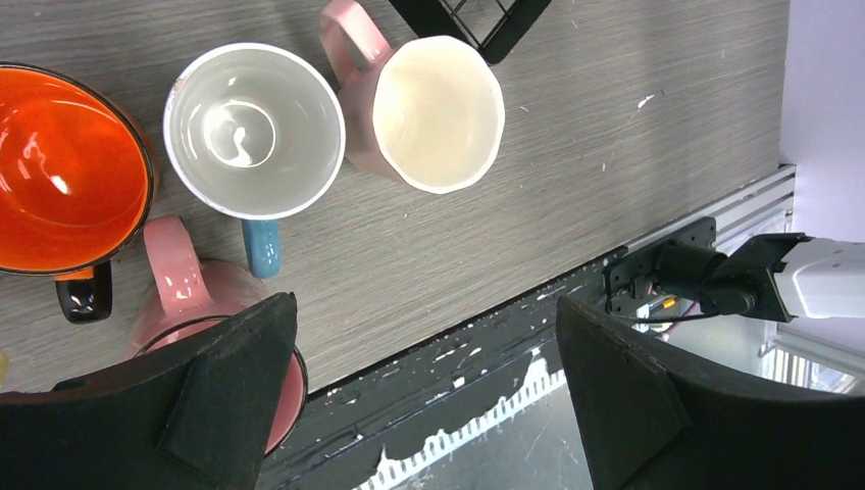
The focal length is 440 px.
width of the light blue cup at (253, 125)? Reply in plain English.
To grasp the light blue cup at (253, 125), the gripper must open about 8.1 centimetres.

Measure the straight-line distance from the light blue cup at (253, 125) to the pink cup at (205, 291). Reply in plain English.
A string stretched from the light blue cup at (253, 125) to the pink cup at (205, 291) would measure 13.6 centimetres.

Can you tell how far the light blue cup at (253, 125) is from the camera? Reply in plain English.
Seen from the camera, the light blue cup at (253, 125) lies at a depth of 29.6 centimetres.

